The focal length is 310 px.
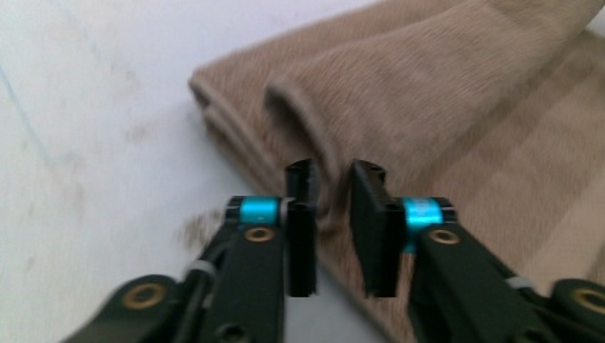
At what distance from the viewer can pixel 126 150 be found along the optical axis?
160mm

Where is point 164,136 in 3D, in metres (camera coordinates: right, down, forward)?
(-0.075, -0.019, 0.169)

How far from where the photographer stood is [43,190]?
141 mm

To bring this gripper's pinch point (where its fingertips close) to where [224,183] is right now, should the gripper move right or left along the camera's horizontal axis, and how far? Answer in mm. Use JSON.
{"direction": "left", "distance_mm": 49}

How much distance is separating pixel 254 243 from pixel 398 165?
0.077 m

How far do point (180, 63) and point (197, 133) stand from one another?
0.070m

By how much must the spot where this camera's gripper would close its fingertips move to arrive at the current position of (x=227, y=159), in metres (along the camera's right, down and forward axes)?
(-0.049, -0.013, 0.051)

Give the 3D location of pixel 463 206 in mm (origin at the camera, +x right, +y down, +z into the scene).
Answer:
(77, 17, 146)

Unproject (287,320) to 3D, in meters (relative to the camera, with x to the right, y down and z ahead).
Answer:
(-0.005, 0.056, 0.116)

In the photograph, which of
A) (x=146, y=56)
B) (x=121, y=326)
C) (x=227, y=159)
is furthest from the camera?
(x=146, y=56)

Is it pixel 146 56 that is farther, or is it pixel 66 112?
pixel 146 56

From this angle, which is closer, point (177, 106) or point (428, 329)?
point (428, 329)

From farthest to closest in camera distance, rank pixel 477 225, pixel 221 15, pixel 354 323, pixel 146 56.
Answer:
pixel 221 15 > pixel 146 56 > pixel 477 225 > pixel 354 323

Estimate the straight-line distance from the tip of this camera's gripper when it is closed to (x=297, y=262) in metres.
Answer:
0.039

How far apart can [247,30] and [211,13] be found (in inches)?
1.57

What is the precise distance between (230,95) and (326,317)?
0.100 meters

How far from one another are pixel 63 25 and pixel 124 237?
0.638ft

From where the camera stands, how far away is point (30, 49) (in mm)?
205

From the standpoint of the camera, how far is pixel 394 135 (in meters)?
0.122

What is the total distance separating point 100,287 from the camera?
0.117m

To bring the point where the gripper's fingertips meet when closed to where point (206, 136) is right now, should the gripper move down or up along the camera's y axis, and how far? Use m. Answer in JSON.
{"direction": "up", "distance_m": 0.026}

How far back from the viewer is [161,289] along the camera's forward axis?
0.055m

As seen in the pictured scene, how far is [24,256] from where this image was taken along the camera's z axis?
0.399 feet

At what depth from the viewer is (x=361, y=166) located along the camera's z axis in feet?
0.316

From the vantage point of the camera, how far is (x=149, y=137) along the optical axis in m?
0.167

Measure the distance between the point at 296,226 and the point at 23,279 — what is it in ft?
0.376

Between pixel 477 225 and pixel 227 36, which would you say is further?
pixel 227 36
